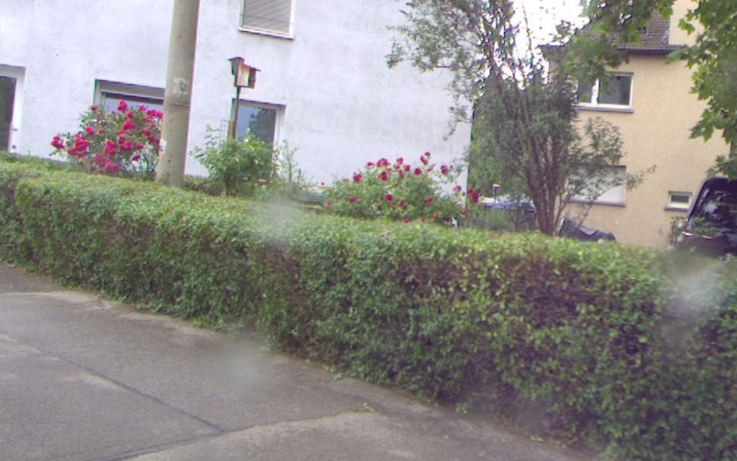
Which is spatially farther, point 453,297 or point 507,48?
point 507,48

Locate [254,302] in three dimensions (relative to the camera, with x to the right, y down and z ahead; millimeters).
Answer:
(-873, 555, 6978)

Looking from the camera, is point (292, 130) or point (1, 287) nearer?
point (1, 287)

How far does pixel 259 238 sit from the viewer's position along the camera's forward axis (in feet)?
21.5

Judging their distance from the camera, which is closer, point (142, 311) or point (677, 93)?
point (142, 311)

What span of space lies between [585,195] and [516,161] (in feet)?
2.49

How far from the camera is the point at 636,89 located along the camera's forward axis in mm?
26072

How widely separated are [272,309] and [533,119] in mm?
2867

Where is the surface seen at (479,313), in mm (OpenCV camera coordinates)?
(675, 484, 4975)

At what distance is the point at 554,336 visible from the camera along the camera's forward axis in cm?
445

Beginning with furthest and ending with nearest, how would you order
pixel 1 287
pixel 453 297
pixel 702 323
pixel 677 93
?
pixel 677 93 → pixel 1 287 → pixel 453 297 → pixel 702 323

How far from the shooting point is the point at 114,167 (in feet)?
35.3

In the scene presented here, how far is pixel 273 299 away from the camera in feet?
21.5

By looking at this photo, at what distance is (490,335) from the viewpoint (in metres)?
5.21

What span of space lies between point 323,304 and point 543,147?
235 cm

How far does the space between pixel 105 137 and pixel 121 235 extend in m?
3.31

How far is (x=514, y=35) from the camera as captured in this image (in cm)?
766

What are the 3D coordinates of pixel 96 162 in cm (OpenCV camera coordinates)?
(-319, -79, 1088)

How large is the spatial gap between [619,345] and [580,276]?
20.9 inches

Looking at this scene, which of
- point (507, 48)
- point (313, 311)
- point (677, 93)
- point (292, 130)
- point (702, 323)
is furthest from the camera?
point (677, 93)

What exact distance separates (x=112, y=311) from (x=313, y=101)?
826cm

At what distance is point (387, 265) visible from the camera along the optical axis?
5.49m

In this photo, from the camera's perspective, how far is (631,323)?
4.17 meters
